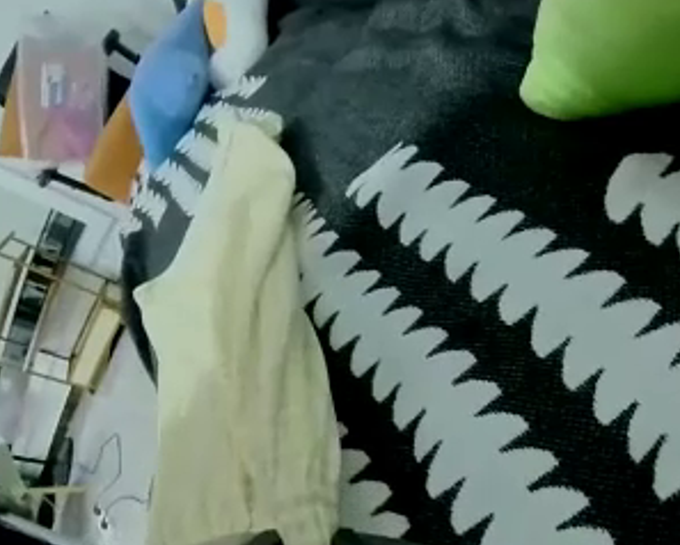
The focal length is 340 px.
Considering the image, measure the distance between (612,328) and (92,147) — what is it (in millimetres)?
1532

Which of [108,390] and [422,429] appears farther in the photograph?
[108,390]

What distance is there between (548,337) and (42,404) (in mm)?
2767

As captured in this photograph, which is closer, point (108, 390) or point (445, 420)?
point (445, 420)

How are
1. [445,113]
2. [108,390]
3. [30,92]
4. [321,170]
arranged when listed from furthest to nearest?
[108,390], [30,92], [321,170], [445,113]

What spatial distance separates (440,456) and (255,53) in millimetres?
632

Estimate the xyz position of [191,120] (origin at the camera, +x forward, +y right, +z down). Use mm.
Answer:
(663, -288, -317)

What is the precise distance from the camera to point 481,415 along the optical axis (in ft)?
0.395

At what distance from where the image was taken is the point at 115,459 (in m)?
1.221

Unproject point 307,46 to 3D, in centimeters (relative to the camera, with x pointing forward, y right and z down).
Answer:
(46.2, -3.8, -31.4)

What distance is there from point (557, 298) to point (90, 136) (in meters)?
1.509

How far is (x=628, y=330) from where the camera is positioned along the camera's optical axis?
105mm

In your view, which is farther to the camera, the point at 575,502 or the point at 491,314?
the point at 491,314

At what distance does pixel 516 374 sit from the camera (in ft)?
0.403

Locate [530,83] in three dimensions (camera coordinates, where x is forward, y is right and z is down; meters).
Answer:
(0.175, 0.101, -0.105)

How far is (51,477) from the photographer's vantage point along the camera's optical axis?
1.778m

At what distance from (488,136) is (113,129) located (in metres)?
1.076

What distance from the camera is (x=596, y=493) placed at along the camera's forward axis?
0.276 feet

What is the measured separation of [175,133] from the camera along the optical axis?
65.3cm

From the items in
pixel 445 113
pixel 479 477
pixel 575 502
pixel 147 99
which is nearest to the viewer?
pixel 575 502

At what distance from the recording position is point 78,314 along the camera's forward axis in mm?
1741

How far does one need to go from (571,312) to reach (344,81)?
0.309 m

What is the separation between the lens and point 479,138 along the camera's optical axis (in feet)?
0.618
